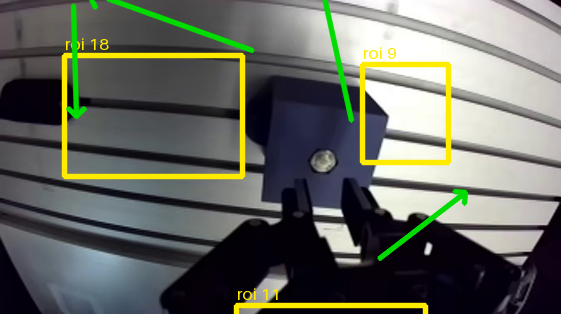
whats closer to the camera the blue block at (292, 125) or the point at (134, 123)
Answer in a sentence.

The blue block at (292, 125) is nearer.

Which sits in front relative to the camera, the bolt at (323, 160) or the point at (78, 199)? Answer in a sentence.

The bolt at (323, 160) sits closer.

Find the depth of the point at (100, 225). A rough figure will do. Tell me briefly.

About 34 centimetres.

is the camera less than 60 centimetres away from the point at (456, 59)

Yes.

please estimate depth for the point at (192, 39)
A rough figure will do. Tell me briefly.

Estimated at 24 centimetres.

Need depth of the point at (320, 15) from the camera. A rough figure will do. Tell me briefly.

Around 23 centimetres.

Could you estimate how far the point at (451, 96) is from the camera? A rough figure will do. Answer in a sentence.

The point at (451, 96) sits about 26 centimetres away.

